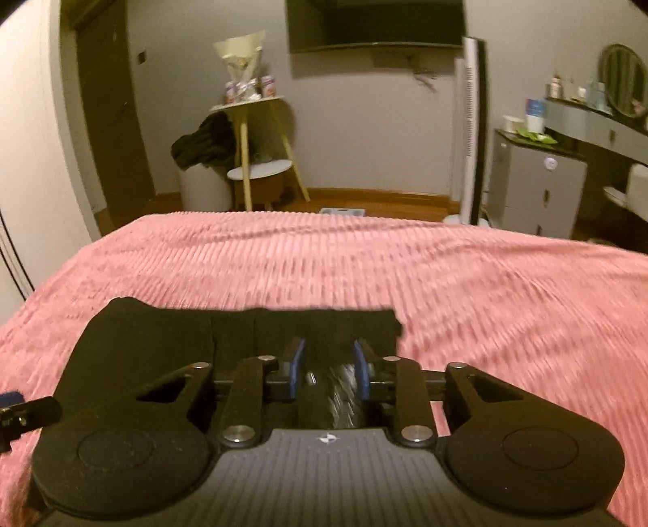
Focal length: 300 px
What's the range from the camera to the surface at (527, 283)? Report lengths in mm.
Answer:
Somewhere near 329 mm.
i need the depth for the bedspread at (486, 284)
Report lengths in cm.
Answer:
It's roughly 33.9 cm from the lens.
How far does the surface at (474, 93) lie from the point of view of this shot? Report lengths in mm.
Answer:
About 1130 mm from the camera.
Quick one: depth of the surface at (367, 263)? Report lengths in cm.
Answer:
40.0 cm from the camera.
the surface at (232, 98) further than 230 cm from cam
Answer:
no
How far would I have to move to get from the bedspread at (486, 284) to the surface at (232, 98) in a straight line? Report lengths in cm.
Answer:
Close to 152.7 cm.
